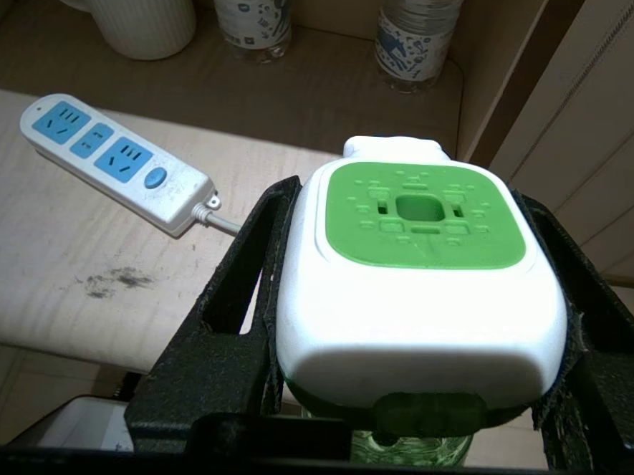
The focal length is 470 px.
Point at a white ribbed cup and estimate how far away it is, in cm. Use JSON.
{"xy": [137, 3], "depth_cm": 39.3}
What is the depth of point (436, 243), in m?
0.081
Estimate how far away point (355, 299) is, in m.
0.072
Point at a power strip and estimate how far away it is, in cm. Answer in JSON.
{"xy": [125, 165], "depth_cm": 36.6}
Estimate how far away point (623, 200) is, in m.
0.812
